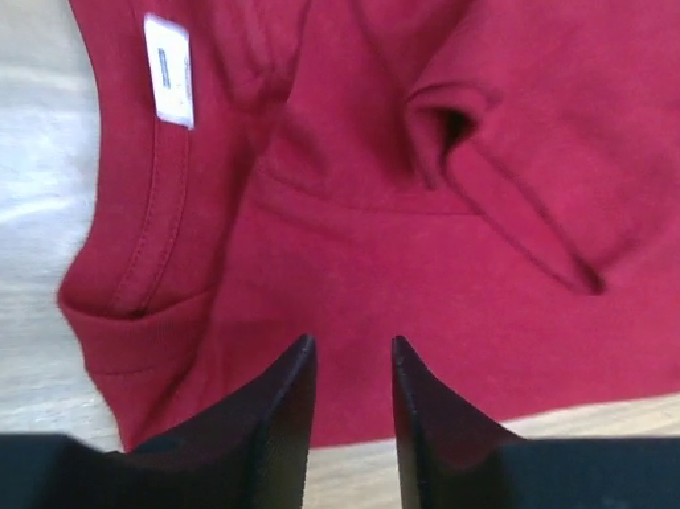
object length the small white label located at (167, 40) ... 30 millimeters.
the small white label located at (167, 40) physical width ... 11 millimeters.
